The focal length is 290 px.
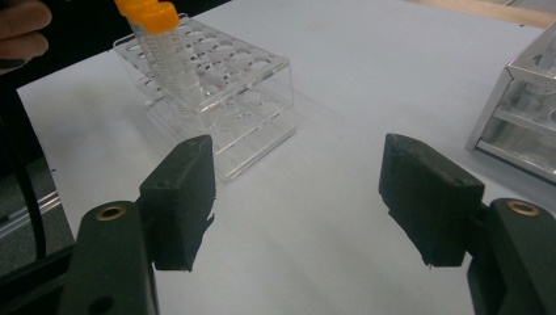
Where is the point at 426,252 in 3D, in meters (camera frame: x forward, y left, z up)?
(0.076, -0.040, -0.025)

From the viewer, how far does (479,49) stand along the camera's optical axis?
313 millimetres

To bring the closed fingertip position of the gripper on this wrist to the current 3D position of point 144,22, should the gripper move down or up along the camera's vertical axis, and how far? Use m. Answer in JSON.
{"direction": "up", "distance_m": 0.084}

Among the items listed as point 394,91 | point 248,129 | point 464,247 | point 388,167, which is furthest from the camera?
point 394,91

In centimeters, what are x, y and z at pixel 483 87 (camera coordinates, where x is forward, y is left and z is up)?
(26.9, -19.5, 6.7)

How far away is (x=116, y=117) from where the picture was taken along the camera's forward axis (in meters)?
0.309

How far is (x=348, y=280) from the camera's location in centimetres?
16.7

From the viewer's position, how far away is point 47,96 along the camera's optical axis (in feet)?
1.179

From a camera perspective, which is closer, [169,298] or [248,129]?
[169,298]

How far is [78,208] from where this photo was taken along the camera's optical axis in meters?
0.230

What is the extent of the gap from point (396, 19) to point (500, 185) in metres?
0.280

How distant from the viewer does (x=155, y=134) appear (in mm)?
280

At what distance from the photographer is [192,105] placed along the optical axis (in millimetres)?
185

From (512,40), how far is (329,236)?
320mm

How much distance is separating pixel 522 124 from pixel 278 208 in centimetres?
16.8

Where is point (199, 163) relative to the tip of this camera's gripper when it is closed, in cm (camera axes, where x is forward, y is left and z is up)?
(-2.5, 3.2, 0.5)

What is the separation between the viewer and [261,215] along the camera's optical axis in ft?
0.668

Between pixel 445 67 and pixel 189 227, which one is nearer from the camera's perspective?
pixel 189 227

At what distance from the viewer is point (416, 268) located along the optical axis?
0.167 meters

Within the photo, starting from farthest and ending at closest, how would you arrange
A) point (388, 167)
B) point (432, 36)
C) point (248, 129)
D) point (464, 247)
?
point (432, 36) → point (248, 129) → point (388, 167) → point (464, 247)

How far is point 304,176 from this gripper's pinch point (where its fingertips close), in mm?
112

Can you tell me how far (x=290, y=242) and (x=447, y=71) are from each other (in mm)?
244

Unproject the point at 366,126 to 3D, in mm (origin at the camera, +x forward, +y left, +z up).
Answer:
(252, -79, 27)

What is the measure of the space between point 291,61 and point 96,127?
0.753 feet

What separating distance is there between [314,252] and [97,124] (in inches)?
10.53

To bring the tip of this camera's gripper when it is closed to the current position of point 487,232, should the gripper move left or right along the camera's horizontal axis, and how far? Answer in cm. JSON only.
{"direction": "right", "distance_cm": 3.8}
